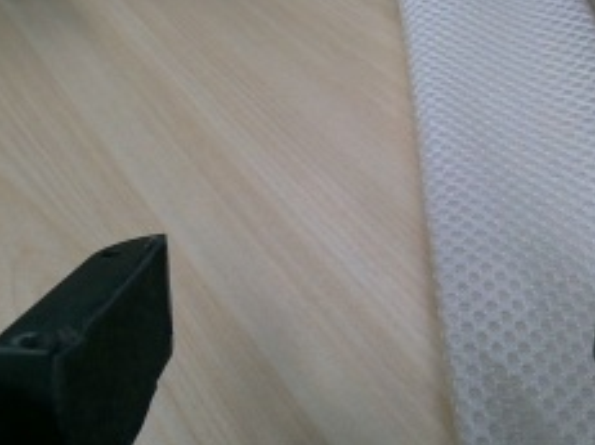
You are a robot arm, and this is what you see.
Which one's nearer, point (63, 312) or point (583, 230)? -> point (63, 312)
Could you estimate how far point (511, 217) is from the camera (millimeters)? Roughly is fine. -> around 149 millimetres
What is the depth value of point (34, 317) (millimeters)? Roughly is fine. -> around 68 millimetres
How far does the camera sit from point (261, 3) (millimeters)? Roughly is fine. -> around 226 millimetres
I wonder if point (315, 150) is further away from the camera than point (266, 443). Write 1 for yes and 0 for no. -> 1
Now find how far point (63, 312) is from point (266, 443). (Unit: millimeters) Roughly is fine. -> around 73 millimetres
